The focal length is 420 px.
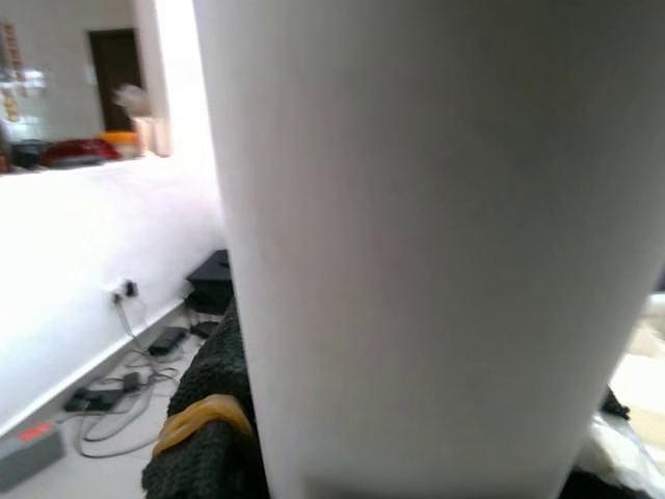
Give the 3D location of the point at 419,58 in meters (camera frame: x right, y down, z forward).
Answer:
(0.008, -0.018, 0.041)

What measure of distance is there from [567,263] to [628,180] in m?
0.011

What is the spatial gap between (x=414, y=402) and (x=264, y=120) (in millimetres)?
38

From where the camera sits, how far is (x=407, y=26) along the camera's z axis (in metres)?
0.040

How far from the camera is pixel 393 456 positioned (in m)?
0.055

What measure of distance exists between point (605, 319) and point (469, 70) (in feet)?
0.110

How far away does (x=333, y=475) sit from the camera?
6.0 cm

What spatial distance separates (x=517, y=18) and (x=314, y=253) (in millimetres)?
31

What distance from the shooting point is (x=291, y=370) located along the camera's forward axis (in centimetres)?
5.6

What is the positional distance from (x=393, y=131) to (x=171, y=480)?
7.1cm

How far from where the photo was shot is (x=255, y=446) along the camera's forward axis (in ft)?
0.233

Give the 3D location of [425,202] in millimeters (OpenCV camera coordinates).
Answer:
(10, -4, 45)

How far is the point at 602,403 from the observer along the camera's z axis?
0.065 m

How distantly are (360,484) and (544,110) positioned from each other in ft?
0.194

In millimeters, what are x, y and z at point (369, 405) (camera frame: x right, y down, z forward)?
(5, 21, 54)

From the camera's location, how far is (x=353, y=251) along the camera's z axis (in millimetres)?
47

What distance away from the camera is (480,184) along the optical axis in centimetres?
4.3

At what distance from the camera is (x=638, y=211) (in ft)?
0.152
